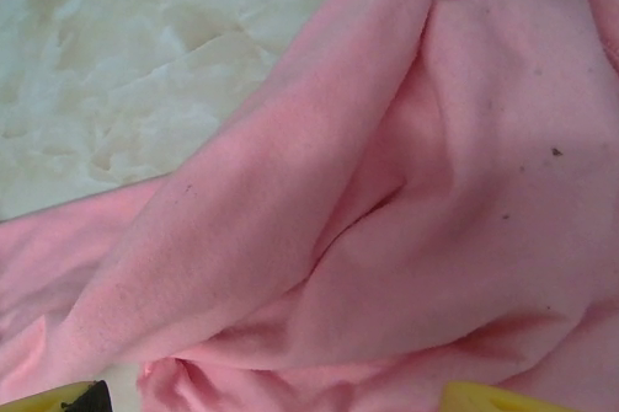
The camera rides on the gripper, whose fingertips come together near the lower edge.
<question>Estimate the straight-line distance from the gripper tips to the pink cloth seen at <427, 208>. I need it in meters. Leave out the unit.</question>
<answer>0.095</answer>
